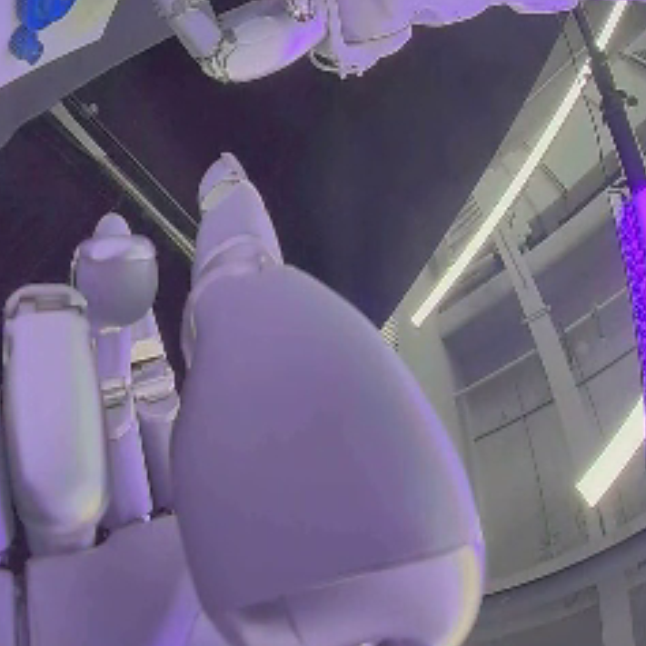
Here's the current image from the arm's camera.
Please determine whether the spot at pixel [497, 549] is closer to the camera than the spot at pixel [339, 265].
Nope.

How far away from the viewer does the spot at pixel [505, 462] sit? A rough figure will do.
Approximately 2.7 meters.

Distance of the spot at pixel [47, 39] from the lens? A rough figure will do.
Approximately 0.2 meters.

Let me know the depth of the spot at pixel [85, 96]. A rough figure will do.
Approximately 0.8 meters.

